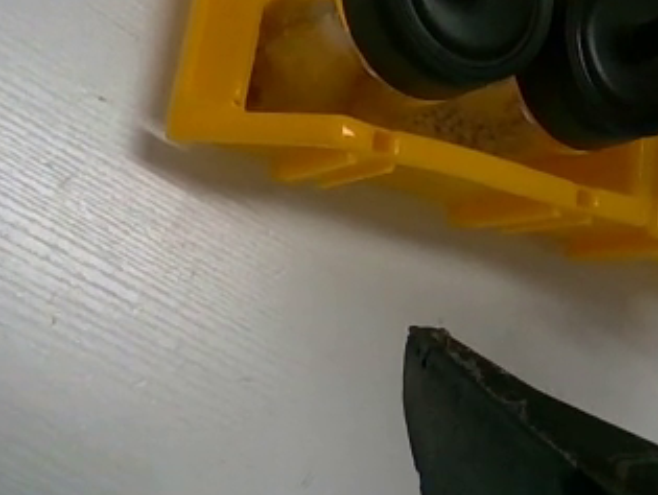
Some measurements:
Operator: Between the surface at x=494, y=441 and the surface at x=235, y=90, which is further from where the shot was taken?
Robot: The surface at x=235, y=90
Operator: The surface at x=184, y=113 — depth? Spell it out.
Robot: Twenty-nine centimetres
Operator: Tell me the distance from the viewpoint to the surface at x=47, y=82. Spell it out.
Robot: Twenty-nine centimetres
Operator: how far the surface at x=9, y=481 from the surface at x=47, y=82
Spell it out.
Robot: Fifteen centimetres
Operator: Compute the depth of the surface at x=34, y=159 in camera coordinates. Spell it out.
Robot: Twenty-nine centimetres
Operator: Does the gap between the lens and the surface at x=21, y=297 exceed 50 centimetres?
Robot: No
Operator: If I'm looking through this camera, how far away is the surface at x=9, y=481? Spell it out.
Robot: Twenty-eight centimetres
